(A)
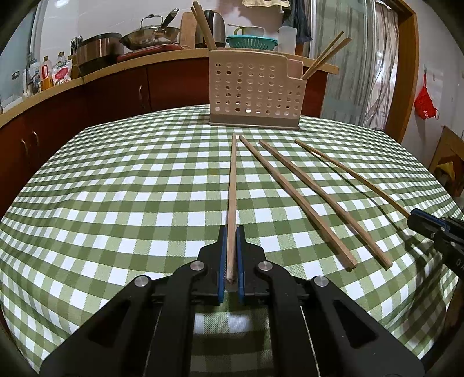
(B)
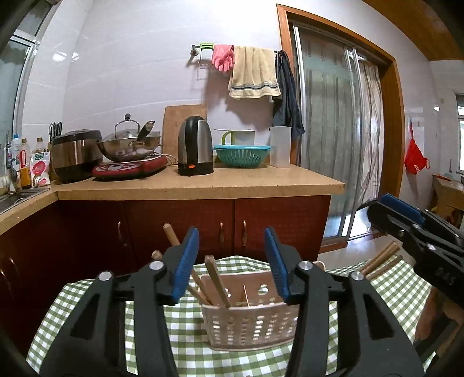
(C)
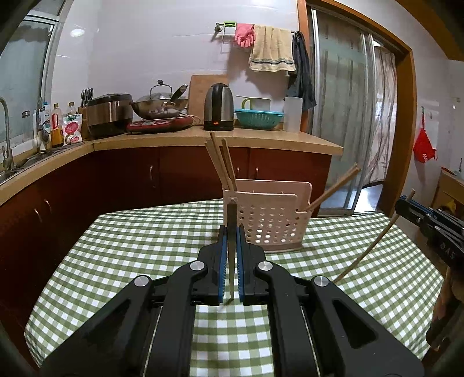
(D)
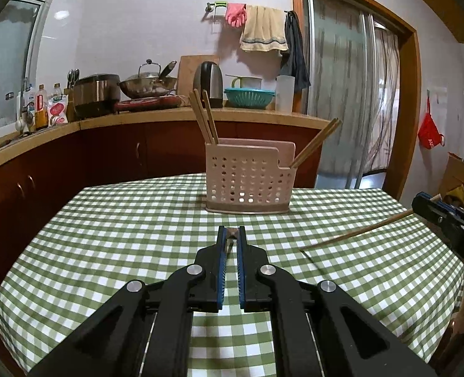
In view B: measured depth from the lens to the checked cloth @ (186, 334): 23.8 cm.
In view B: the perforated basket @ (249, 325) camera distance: 18.4 cm.
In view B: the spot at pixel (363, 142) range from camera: 127.4 cm.
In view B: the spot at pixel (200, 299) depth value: 17.0 cm.
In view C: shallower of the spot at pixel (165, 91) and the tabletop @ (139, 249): The tabletop @ (139, 249).
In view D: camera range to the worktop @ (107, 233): 31.1 cm.
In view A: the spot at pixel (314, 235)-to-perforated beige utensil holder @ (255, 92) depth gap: 14.7 cm.
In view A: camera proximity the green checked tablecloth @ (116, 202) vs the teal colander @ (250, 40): The green checked tablecloth.
